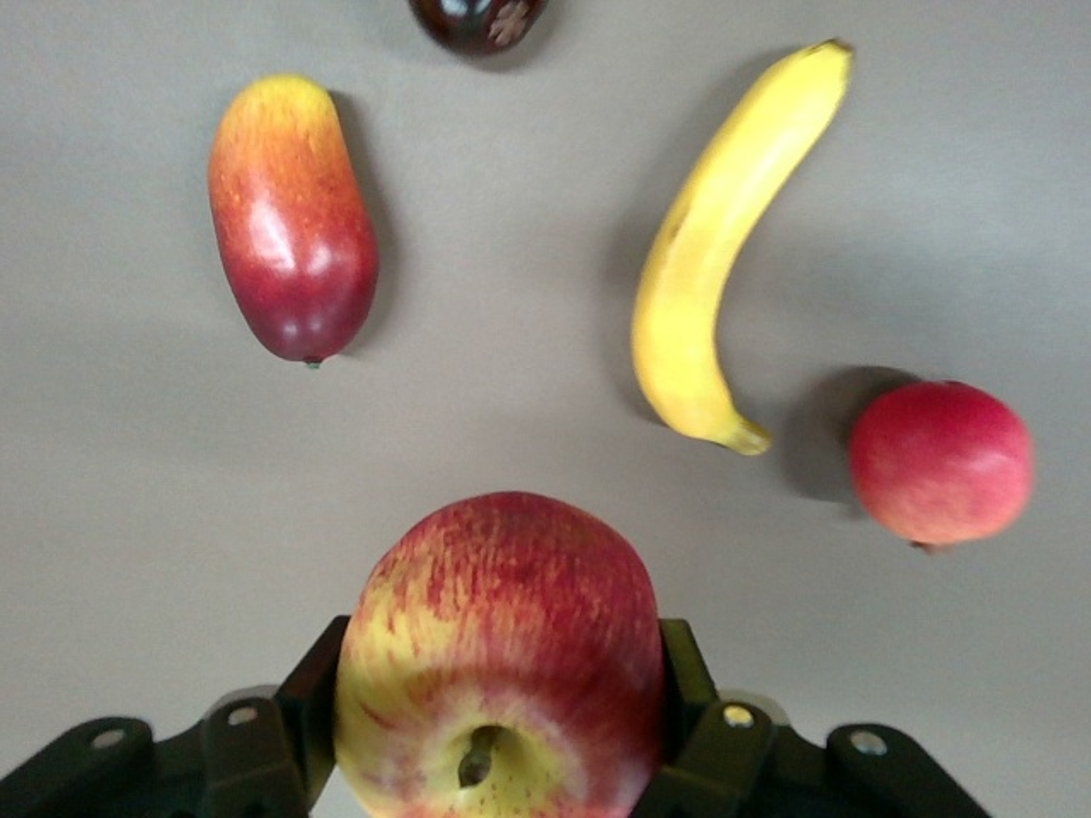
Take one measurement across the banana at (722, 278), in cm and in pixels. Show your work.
Real span ≈ 16.7 cm
Edge pixels: (688, 435), (768, 68)
Span in the image = sqrt((768 - 688)^2 + (435 - 68)^2) = 376 px
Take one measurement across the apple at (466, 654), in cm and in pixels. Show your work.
Real span ≈ 6.2 cm
Edge pixels: (340, 654), (662, 654)
Span in the image = 662 - 340 = 322 px
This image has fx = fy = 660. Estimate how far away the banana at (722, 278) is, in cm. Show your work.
Depth = focal length * real span / span in the image = 660 * 16.7 / 376 = 29.3 cm
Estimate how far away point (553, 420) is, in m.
0.35
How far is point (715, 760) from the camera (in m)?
0.10
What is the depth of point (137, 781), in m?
0.10
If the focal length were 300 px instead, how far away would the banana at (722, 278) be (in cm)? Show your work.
Depth = focal length * real span / span in the image = 300 * 16.7 / 376 = 13.3 cm
